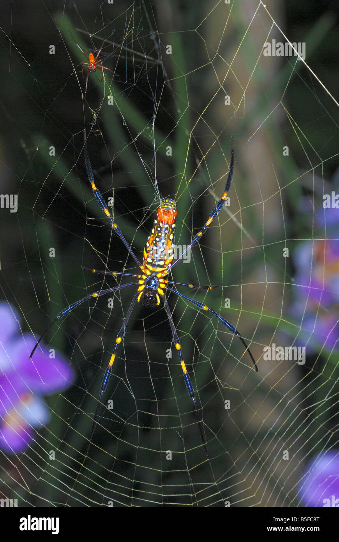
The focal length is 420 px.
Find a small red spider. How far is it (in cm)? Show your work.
Location: (92, 64)
Endpoints: (85, 94), (91, 52)
Apparent size = √((91 − 85)² + (94 − 52)²) = 42 px
Real size ≈ 1.5 cm
Distance = focal length × real size ÷ apparent size = 420 × 1.5 ÷ 42 = 15.0 cm
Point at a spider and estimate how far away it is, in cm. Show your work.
Location: (154, 280)
Endpoints: (87, 454), (162, 199)
Apparent size = √((162 − 87)² + (454 − 199)²) = 266 px
Real size ≈ 10.4 cm
Distance = focal length × real size ÷ apparent size = 420 × 10.4 ÷ 266 = 16.4 cm
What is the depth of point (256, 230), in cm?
17.4
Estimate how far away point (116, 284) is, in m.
0.168
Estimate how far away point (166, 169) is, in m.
0.162
